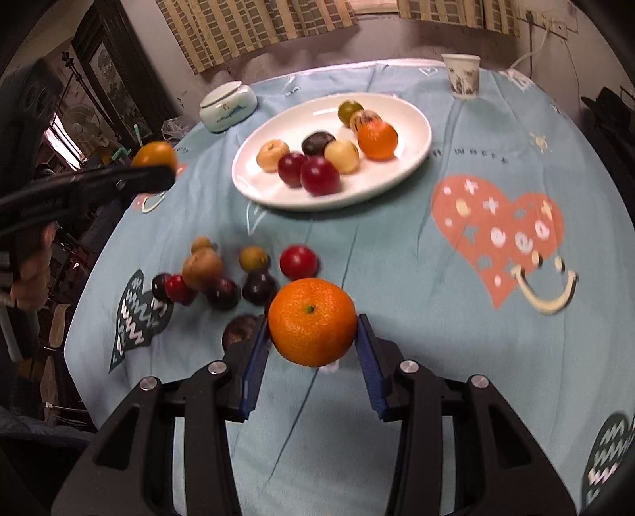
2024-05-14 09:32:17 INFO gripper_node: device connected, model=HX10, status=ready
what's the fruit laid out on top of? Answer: A table with a light blue patterned cloth
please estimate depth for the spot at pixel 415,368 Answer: 7.1 cm
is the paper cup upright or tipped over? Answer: Upright
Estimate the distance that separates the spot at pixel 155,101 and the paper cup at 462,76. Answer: 165.1 cm
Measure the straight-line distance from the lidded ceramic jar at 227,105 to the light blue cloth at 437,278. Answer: 48.8 cm
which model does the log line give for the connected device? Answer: The log gives the model as HX10.
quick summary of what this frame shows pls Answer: A gripper holds an orange over a cloth-covered table with a pile of small fruit, a white plate with more fruit, a lidded jar and a paper cup, while another gripper at the left holds an orange fruit.
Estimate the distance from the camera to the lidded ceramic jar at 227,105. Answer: 40.6 cm
